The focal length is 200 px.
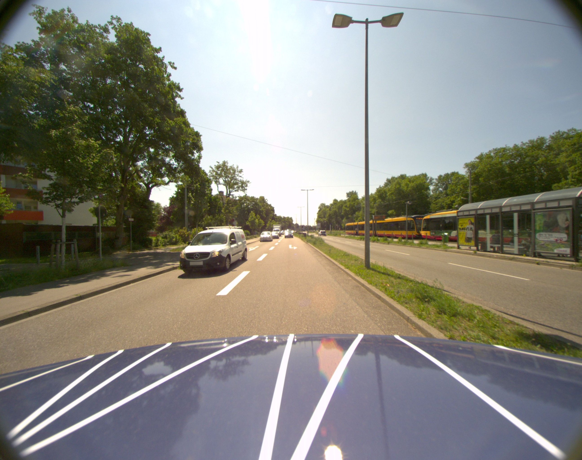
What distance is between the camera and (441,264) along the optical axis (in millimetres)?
9331

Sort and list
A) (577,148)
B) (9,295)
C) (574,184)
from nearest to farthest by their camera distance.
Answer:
(9,295)
(577,148)
(574,184)

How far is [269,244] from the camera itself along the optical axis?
82.5 ft

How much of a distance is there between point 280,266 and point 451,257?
10174mm

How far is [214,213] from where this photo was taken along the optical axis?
37.2 m

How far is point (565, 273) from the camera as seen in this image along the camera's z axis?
744 cm

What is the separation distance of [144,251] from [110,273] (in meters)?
9.93

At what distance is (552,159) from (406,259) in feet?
208

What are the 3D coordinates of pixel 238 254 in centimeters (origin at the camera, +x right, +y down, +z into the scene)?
(-259, 108, 994)

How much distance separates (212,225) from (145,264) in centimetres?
2269

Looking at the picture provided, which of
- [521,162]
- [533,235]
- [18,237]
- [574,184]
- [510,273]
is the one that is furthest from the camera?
[521,162]

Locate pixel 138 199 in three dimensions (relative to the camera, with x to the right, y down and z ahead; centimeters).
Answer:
(-1439, -310, 1910)

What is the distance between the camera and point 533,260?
30.1 ft

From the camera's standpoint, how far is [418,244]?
1776 centimetres

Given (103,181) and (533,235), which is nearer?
(103,181)

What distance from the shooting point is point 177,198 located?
36845 millimetres

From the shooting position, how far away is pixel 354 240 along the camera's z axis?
2863 cm

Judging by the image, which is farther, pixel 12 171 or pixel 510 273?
pixel 12 171

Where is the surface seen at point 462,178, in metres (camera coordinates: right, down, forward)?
(50.63, -15.97, 60.77)

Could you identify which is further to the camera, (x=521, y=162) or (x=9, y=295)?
(x=521, y=162)

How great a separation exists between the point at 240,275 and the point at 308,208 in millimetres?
29534

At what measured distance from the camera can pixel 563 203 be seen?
825 centimetres

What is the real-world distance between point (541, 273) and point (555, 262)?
2269 millimetres
